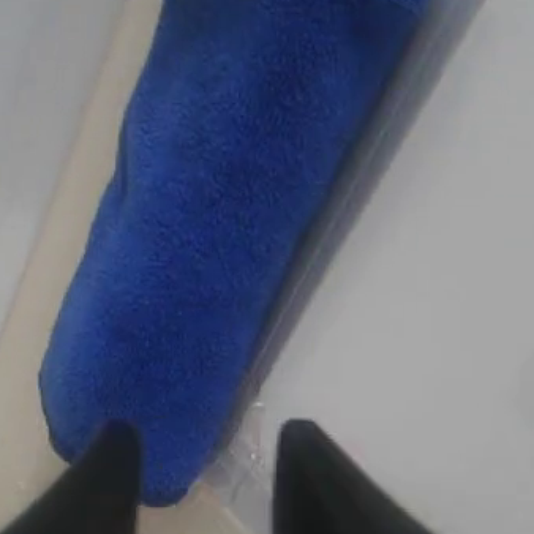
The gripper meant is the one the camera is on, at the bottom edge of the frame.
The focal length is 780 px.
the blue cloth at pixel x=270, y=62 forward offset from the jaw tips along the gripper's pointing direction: 6.4 cm
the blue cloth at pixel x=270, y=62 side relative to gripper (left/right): Right
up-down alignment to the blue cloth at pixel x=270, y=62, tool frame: Up 6.3 cm
